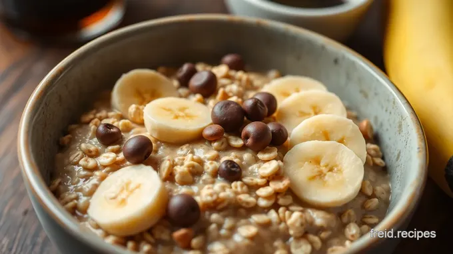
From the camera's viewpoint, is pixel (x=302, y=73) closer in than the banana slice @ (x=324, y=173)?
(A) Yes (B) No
(B) No
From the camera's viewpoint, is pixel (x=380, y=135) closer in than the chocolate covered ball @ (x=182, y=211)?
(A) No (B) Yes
(A) No
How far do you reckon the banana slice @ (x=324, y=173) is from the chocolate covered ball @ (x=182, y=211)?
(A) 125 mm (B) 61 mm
(B) 61 mm
